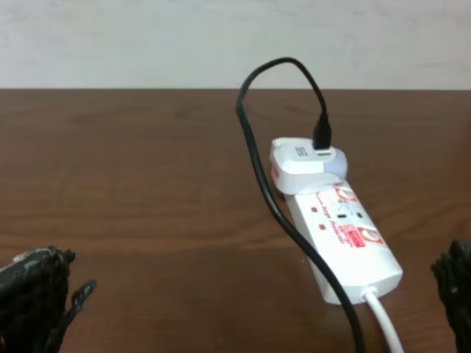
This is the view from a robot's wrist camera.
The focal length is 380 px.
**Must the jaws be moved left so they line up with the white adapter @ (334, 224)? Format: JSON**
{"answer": false}

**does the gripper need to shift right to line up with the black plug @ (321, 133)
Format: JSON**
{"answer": true}

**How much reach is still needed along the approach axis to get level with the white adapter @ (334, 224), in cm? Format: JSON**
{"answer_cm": 19.5}

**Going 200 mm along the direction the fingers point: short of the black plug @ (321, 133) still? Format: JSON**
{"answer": true}

